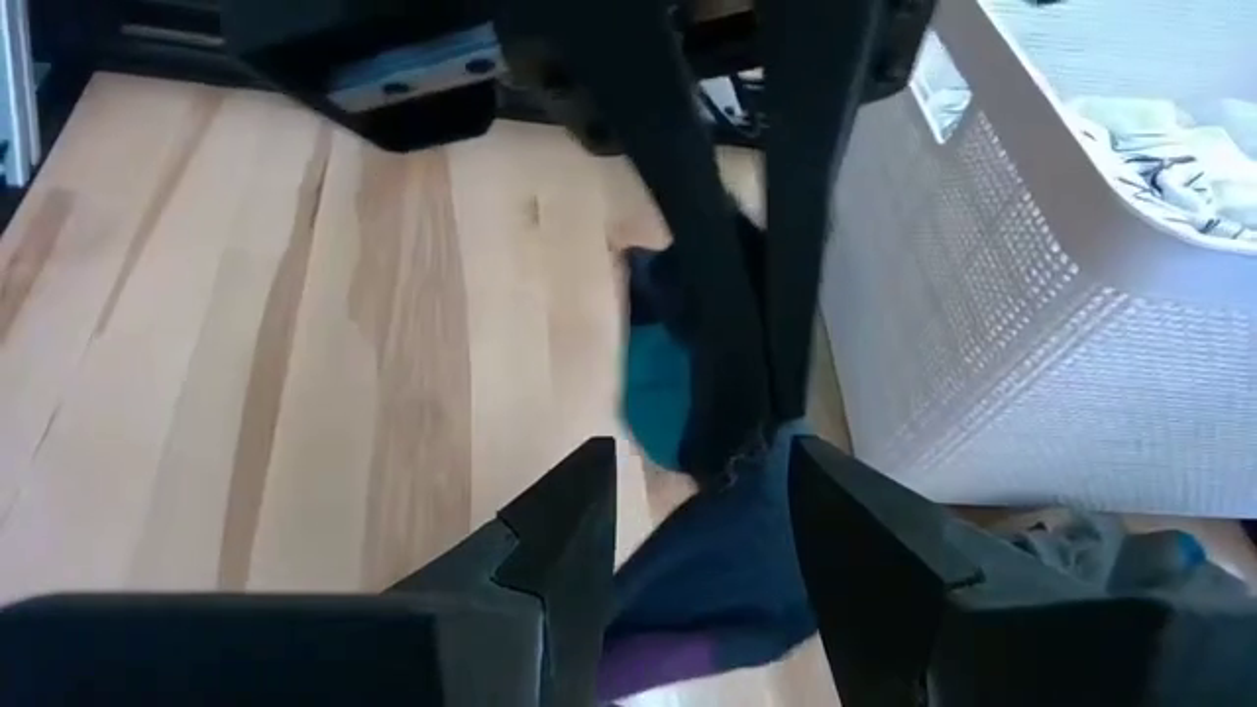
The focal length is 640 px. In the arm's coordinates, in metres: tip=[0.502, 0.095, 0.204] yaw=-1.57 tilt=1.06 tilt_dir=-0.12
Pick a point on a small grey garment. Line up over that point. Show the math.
Small grey garment: at (1132, 562)
Where the gripper would land: (556, 705)
Offset right in the picture ≈ 0.306 m
Offset up in the picture ≈ 0.080 m
Picture right, in the arm's axes = (cos(yaw), sin(yaw)) = (cos(-1.57), sin(-1.57)) = (0.001, -1.000)
Picture up, in the arm's axes = (-sin(yaw), cos(yaw)) = (1.000, 0.001)
Move = offset right * picture right + offset up * picture up = 0.306 * (0.001, -1.000) + 0.080 * (1.000, 0.001) = (0.080, -0.306) m
Goal = tip + move = (0.502, 0.095) + (0.080, -0.306) = (0.582, -0.211) m
Length of the move = sqrt(0.080^2 + (-0.306)^2) = 0.316 m
Lined up already (within 0.02 m)? 0.316 >= 0.02, so no
